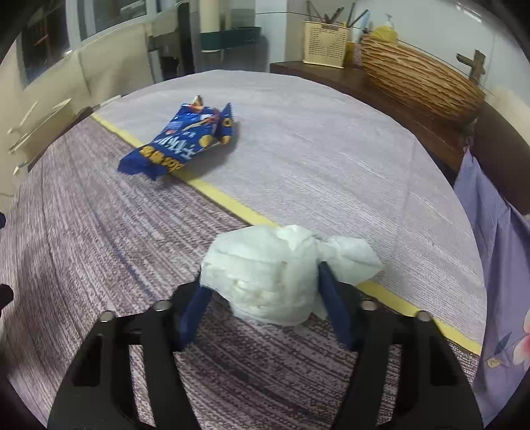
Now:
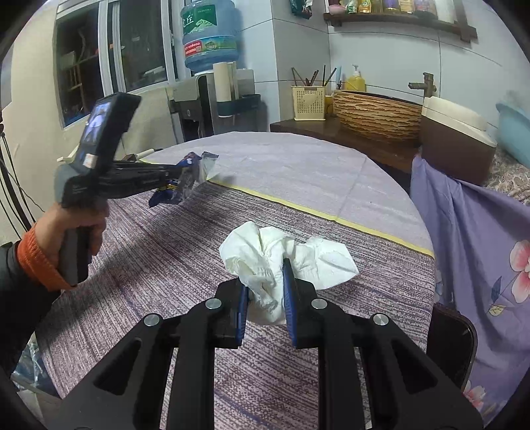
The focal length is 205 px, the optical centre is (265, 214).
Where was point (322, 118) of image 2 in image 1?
[340, 66]
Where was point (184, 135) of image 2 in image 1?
[163, 77]
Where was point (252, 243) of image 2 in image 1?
moved
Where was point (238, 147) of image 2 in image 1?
[216, 91]
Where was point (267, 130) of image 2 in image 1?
[266, 70]
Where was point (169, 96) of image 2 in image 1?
[147, 32]
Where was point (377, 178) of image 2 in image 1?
[435, 185]
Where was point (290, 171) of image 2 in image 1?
[295, 147]
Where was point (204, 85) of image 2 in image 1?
[186, 14]
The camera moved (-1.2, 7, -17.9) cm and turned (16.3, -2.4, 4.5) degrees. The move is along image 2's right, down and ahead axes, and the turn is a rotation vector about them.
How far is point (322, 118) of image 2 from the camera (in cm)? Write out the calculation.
In image 1: (340, 66)
Lens distortion: too large to triangulate
Depth by eye ~ 78.6 cm
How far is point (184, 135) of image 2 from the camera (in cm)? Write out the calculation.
In image 1: (163, 77)
Lens distortion: too large to triangulate
Depth by eye ~ 100.0 cm
